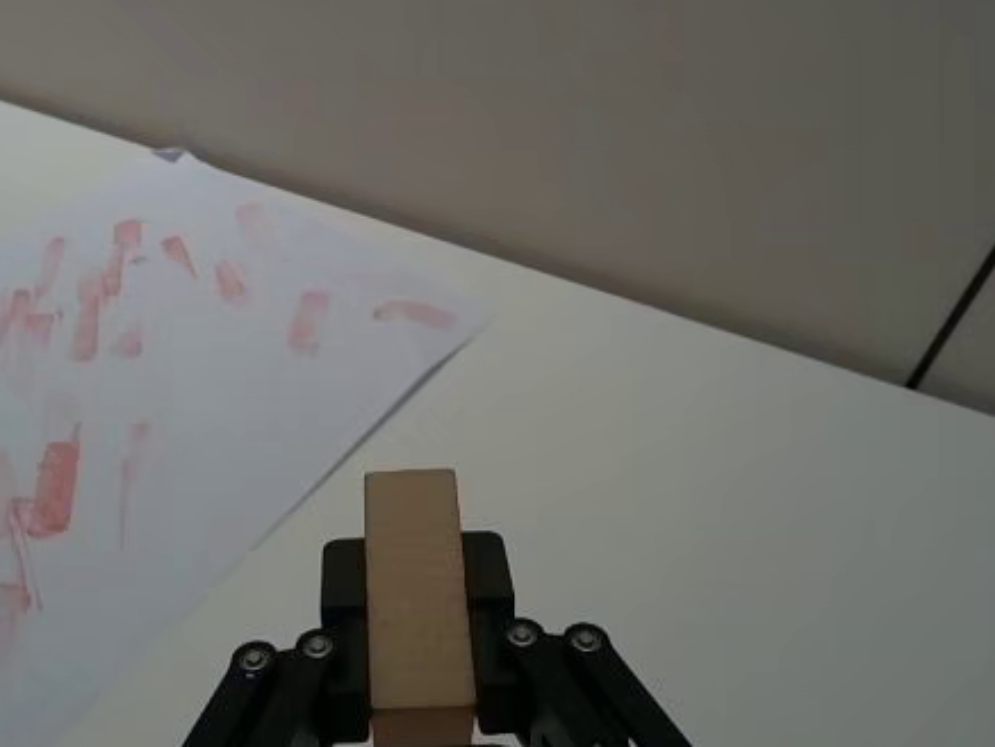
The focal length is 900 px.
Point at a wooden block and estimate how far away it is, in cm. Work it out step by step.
Location: (424, 695)
Opposite edges: (367, 611), (465, 605)
Span in the image = sqrt((465 - 367)^2 + (611 - 605)^2) = 98 px
Physical span ≈ 1.6 cm
Distance from the camera = focal length * physical span / span in the image = 900 * 1.6 / 98 = 14.7 cm
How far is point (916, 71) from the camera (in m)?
0.304
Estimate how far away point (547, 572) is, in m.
0.314
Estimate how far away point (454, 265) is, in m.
0.422
